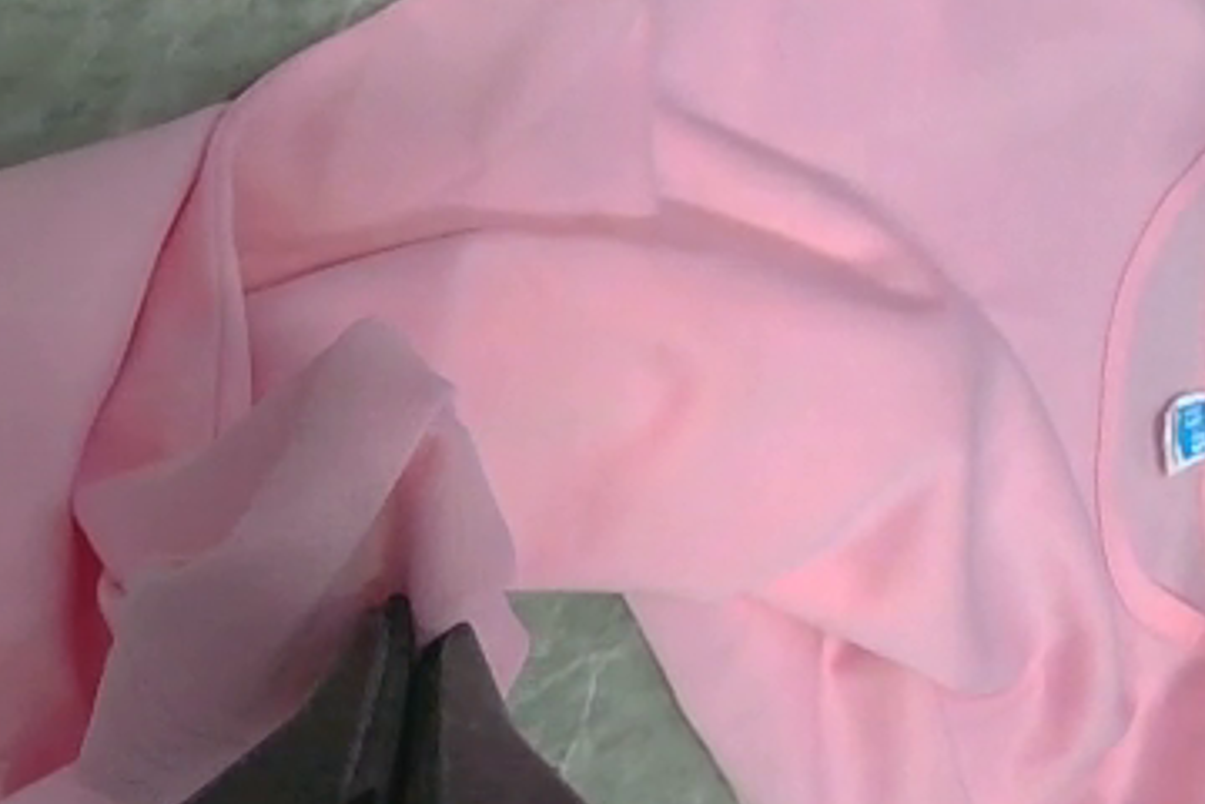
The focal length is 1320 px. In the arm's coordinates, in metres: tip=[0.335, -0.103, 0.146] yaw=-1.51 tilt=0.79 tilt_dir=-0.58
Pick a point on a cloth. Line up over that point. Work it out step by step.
Cloth: at (266, 564)
Going straight down, the gripper lands at: (152, 450)
Error right in the image ≈ -0.013 m, after correcting for the viewing angle (in raw pixels, the point is right of the landing spot)
Error up in the image ≈ 0.007 m, after correcting for the viewing angle (in raw pixels, the point is below the landing spot)
Image right, in the arm's axes = (cos(yaw), sin(yaw)) = (cos(-1.51), sin(-1.51)) = (0.061, -0.998)
Image up, in the arm's axes = (-sin(yaw), cos(yaw)) = (0.998, 0.061)
Move = error right · image right + error up · image up = -0.013 · (0.061, -0.998) + 0.007 · (0.998, 0.061) = (0.006, 0.013) m
Goal = tip + move = (0.335, -0.103) + (0.006, 0.013) = (0.341, -0.090) m
Length of the move = √(0.006² + 0.013²) = 0.014 m
Lined up to begin with (within 0.02 m)? 0.014 < 0.02, so yes
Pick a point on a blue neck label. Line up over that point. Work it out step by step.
Blue neck label: at (1196, 433)
Going straight down, the gripper lands at: (152, 450)
Error right in the image ≈ 0.371 m
Error up in the image ≈ -0.045 m
Image right, in the arm's axes = (cos(yaw), sin(yaw)) = (cos(-1.51), sin(-1.51)) = (0.061, -0.998)
Image up, in the arm's axes = (-sin(yaw), cos(yaw)) = (0.998, 0.061)
Move = error right · image right + error up · image up = 0.371 · (0.061, -0.998) + (-0.045) · (0.998, 0.061) = (-0.022, -0.373) m
Goal = tip + move = (0.335, -0.103) + (-0.022, -0.373) = (0.313, -0.476) m
Length of the move = √((-0.022)² + (-0.373)²) = 0.374 m
Lined up to begin with (within 0.02 m)? 0.374 ≥ 0.02, so no
